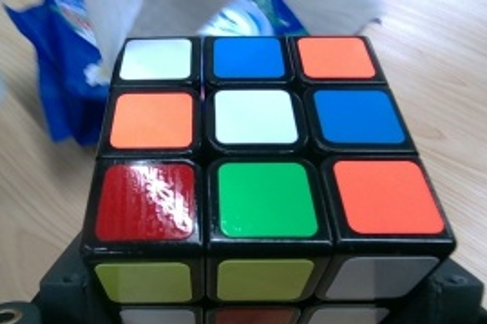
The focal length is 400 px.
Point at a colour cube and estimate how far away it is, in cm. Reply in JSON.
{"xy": [267, 230], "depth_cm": 6.5}
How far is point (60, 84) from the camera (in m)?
0.195
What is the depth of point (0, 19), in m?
0.319
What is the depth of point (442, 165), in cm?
22.1
